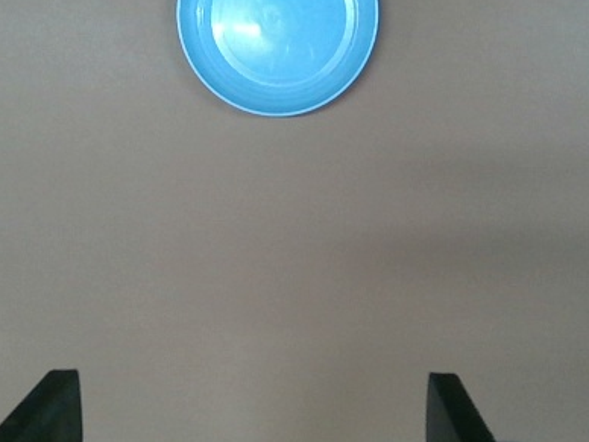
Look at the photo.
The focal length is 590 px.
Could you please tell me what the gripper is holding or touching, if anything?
Nothing at all
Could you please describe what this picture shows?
A shiny round plate, partly cut off by the top edge, rests on a plain surface, with two dark gripper fingers visible at the bottom corners.
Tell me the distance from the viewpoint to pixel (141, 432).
Its depth is about 27.5 inches.
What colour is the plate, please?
The plate is blue.
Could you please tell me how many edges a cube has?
A cube has twelve edges.
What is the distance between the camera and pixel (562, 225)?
I'd say 25.0 inches.
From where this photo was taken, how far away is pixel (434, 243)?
That's 25.3 inches.
